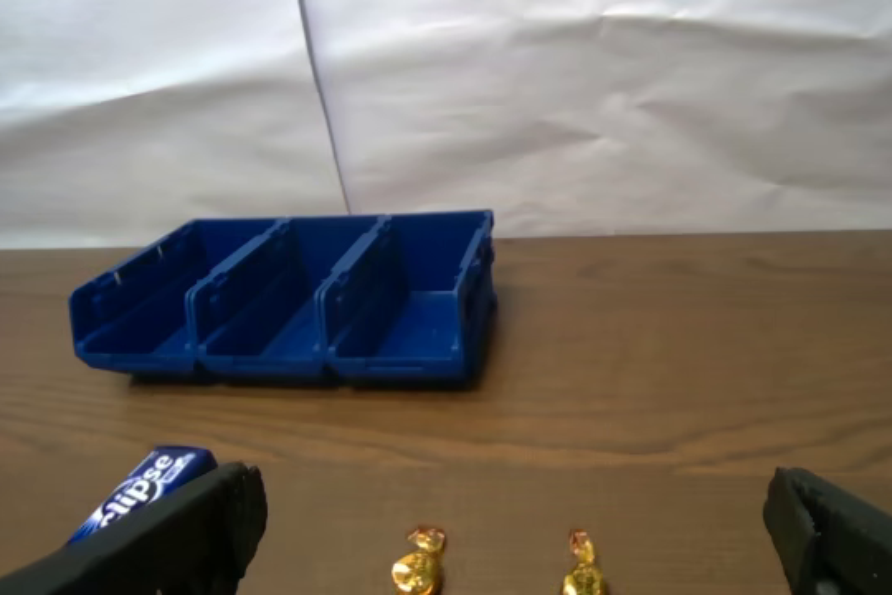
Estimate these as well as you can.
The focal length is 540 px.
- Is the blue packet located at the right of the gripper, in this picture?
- No
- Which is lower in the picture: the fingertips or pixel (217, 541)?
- Pixel (217, 541)
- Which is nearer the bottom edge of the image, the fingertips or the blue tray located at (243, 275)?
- The fingertips
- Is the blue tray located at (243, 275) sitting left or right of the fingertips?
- Left
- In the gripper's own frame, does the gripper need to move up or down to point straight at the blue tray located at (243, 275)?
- Down
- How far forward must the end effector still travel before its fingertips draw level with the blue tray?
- 12.4 inches
